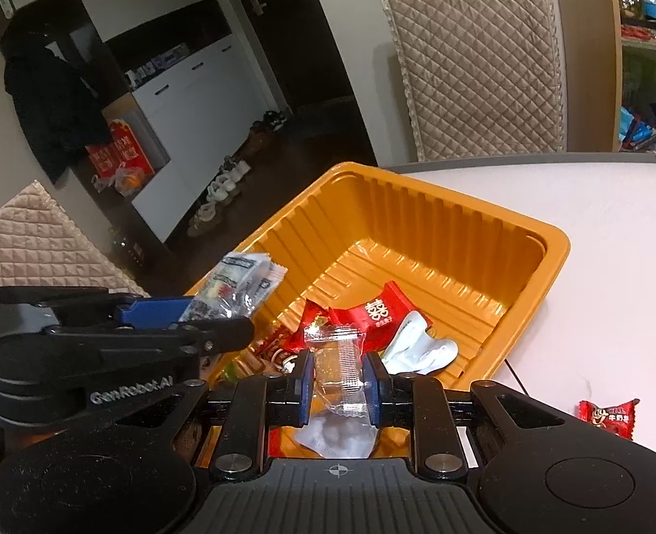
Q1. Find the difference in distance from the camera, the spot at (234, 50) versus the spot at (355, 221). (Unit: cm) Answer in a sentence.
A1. The additional distance from the camera to the spot at (234, 50), beyond the spot at (355, 221), is 202 cm.

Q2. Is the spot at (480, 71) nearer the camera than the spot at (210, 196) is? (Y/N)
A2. Y

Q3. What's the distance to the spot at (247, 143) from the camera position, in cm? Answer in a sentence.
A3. The spot at (247, 143) sits 250 cm from the camera.

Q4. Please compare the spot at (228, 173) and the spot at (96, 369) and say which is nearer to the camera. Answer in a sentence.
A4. Between the spot at (228, 173) and the spot at (96, 369), the lens is nearest to the spot at (96, 369).

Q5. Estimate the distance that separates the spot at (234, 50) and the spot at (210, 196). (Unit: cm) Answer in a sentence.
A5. A straight line from the spot at (234, 50) to the spot at (210, 196) would be 123 cm long.

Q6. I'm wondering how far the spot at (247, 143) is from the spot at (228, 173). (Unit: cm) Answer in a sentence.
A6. Going straight from the spot at (228, 173) to the spot at (247, 143) covers 43 cm.

